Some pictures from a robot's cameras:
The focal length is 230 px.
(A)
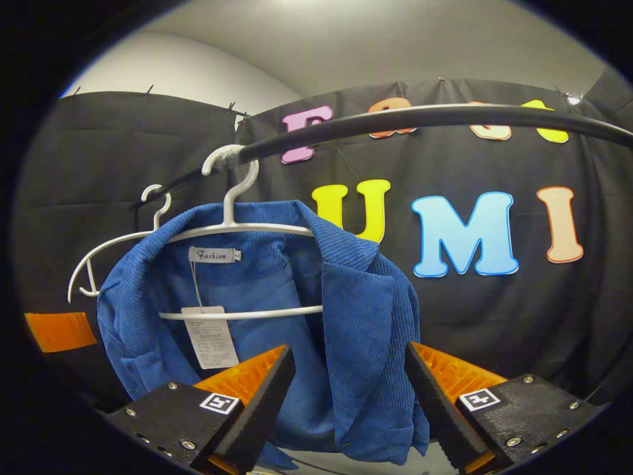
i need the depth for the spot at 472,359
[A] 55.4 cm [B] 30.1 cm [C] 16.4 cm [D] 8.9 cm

A

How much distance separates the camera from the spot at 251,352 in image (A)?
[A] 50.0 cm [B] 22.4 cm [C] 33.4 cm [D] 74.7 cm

B

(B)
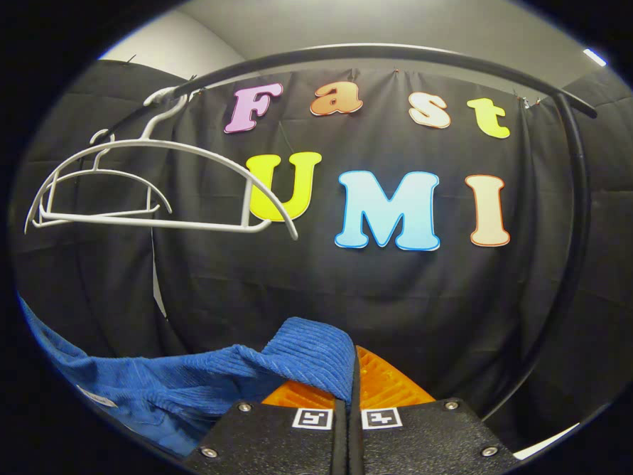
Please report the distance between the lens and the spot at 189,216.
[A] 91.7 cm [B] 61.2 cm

A

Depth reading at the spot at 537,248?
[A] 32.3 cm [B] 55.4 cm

B

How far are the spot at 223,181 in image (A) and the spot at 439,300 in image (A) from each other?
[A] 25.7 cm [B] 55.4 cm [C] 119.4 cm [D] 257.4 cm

C

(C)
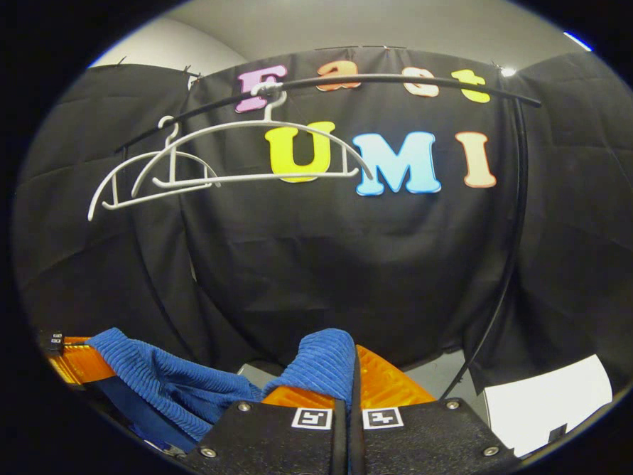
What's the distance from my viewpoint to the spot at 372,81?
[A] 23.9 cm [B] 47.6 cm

A

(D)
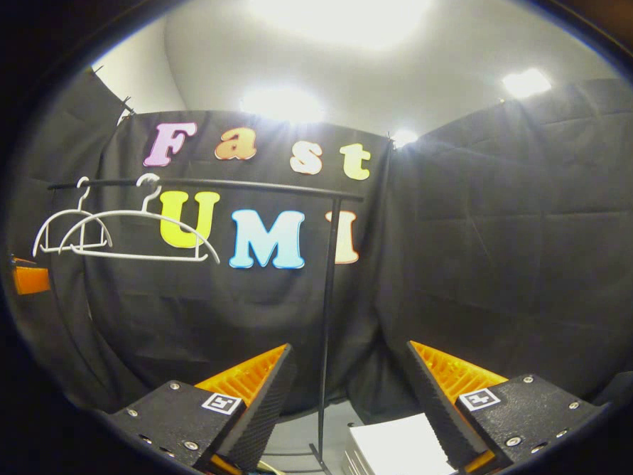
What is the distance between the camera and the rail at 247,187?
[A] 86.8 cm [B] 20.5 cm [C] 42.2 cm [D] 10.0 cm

C

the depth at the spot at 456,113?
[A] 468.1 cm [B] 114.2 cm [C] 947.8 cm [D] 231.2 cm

D

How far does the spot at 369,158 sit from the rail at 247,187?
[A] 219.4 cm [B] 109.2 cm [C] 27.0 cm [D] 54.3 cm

B

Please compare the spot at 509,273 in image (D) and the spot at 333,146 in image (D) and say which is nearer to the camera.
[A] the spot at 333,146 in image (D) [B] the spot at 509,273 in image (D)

B

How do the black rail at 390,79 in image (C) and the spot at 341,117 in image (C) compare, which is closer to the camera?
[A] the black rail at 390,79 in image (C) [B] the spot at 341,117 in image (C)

A

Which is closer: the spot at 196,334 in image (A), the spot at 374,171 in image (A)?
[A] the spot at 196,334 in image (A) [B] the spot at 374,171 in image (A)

A

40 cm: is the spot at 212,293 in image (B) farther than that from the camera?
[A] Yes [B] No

A

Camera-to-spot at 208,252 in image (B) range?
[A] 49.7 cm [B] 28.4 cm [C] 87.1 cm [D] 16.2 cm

C

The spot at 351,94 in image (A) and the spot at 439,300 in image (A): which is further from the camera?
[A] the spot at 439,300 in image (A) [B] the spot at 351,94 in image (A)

B

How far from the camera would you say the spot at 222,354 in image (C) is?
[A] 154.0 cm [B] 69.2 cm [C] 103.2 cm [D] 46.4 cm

C

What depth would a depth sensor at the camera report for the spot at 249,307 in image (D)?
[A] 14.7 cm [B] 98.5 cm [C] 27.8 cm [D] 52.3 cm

B

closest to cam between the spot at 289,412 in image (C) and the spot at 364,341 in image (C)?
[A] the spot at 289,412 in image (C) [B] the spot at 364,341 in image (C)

A

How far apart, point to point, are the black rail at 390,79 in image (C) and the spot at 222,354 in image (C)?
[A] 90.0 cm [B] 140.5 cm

B

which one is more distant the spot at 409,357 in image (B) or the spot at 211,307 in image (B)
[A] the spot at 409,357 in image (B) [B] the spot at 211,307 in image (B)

B

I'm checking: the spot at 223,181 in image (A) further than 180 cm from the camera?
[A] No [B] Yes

A

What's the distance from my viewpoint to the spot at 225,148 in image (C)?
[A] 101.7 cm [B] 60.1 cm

A

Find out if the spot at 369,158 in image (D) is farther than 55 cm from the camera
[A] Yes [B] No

A

